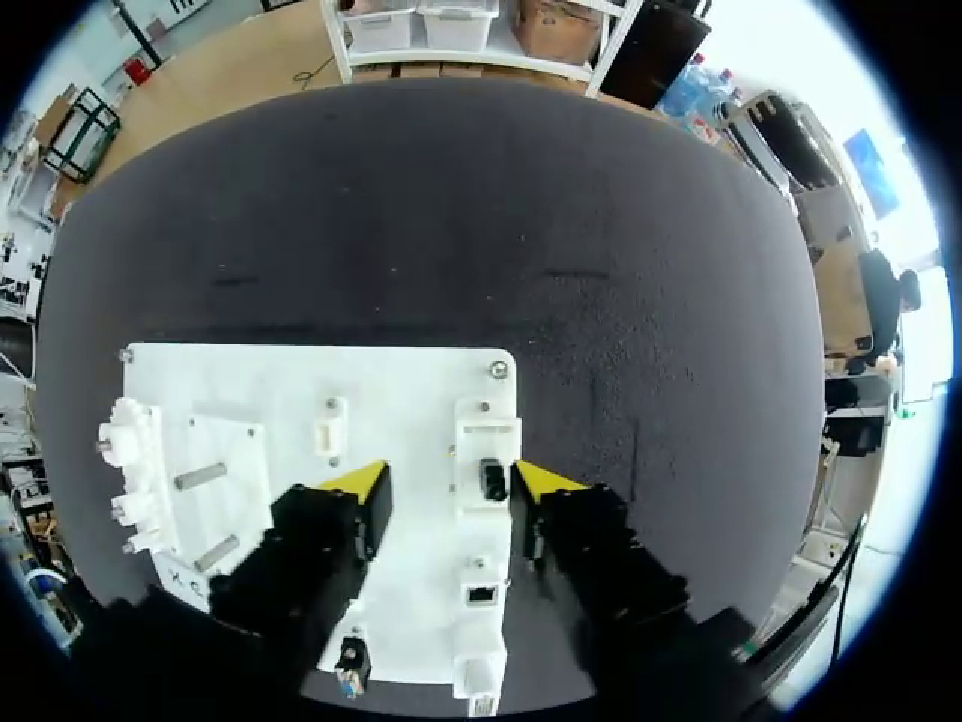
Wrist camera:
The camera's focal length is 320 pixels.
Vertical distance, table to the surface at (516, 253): 0.0 cm
